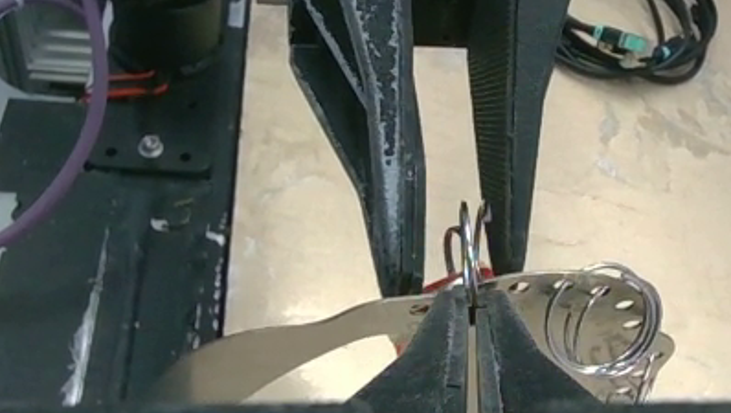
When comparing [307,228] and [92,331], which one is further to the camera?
[307,228]

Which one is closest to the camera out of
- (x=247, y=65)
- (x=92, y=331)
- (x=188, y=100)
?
(x=92, y=331)

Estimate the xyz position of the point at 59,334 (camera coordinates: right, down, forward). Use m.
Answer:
(-0.147, 0.061, 0.421)

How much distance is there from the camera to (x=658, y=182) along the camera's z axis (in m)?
0.541

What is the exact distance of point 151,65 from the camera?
506mm

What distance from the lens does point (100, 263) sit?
1.460 ft

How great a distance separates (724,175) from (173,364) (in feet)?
1.291

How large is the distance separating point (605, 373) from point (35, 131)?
0.402 metres

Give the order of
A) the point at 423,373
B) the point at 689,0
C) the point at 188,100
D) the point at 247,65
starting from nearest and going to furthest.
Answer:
the point at 423,373
the point at 188,100
the point at 247,65
the point at 689,0

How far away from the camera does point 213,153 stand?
0.497 m

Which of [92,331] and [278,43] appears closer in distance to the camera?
[92,331]

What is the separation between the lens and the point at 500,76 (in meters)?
0.152

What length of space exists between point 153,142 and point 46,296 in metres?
0.105

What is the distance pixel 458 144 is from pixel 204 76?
0.556 feet

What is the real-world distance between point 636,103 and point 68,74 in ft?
1.284

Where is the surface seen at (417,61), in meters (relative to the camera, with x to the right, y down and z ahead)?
(0.039, -0.106, 0.575)

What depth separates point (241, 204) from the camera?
1.591ft

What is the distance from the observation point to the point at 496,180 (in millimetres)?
154

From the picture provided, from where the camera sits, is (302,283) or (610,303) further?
(302,283)

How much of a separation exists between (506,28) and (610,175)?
1.362 ft

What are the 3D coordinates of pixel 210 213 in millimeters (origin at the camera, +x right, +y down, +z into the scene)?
(-86, 3, 475)

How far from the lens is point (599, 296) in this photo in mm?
157

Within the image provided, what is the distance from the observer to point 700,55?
61.0cm
